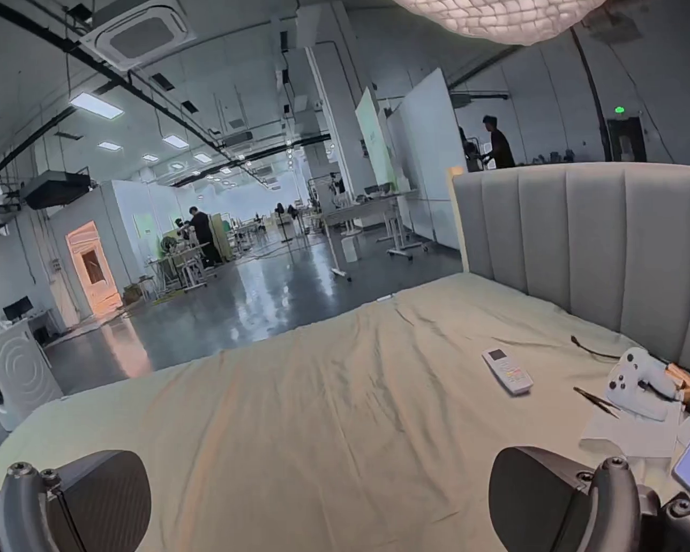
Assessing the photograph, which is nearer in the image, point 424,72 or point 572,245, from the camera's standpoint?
point 572,245

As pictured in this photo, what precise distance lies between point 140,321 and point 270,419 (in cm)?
470.0

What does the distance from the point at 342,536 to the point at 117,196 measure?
7576mm

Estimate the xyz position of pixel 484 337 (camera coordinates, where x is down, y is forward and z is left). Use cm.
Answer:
(13.6, 65.4, -32.5)

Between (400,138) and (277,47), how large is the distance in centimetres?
427.9

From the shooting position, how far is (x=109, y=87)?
10.091 feet

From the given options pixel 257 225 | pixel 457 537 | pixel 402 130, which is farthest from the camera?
pixel 257 225

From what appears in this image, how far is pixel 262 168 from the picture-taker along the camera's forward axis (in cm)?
678.5

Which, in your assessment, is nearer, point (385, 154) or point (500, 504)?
point (500, 504)

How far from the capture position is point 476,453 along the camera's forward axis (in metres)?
0.368

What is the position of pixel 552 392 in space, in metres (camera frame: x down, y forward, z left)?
(0.189, 0.427, -0.366)

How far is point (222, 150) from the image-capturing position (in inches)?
264.85

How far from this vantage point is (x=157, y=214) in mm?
6347

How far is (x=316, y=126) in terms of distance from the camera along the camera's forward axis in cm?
683.2

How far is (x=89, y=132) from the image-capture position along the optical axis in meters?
4.892

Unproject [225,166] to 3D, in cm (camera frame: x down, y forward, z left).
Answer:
(-264.1, 659.1, 276.3)

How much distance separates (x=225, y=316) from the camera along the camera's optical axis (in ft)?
10.340

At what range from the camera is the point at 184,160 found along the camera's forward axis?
657.9cm

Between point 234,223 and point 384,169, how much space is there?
4061 millimetres

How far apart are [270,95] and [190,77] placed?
203.0cm

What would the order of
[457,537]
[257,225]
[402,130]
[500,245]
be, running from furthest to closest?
[257,225], [402,130], [500,245], [457,537]

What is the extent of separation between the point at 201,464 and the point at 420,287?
2.895 feet

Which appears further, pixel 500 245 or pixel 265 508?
pixel 500 245
